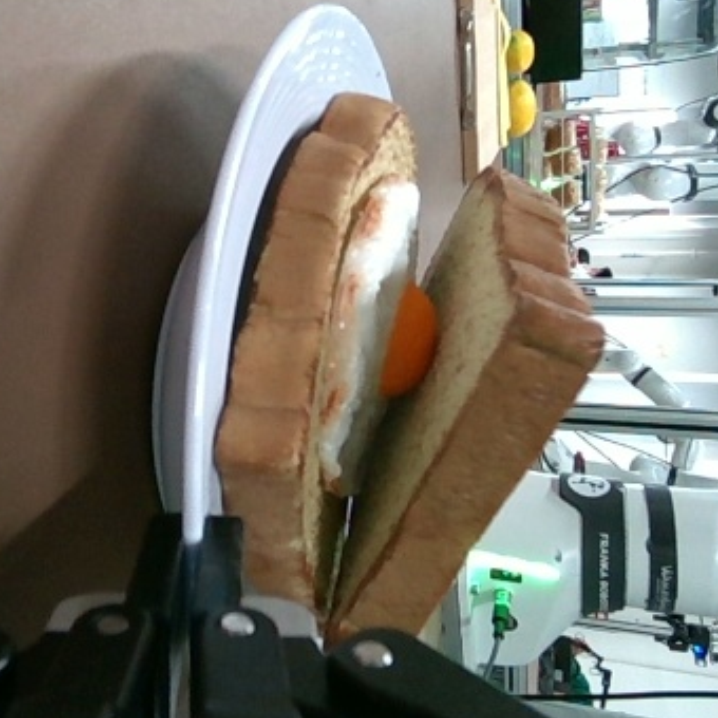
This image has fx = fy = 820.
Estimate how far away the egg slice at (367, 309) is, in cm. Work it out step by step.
Real size ~ 8.1 cm
Endpoints: (330, 489), (395, 179)
Apparent size = sqrt((395 - 330)**2 + (489 - 179)**2) = 317 px
Distance from the camera = focal length * real size / apparent size = 820 * 8.1 / 317 = 21.0 cm
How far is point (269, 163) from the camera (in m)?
0.188
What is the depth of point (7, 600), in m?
0.154
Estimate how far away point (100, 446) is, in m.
0.184
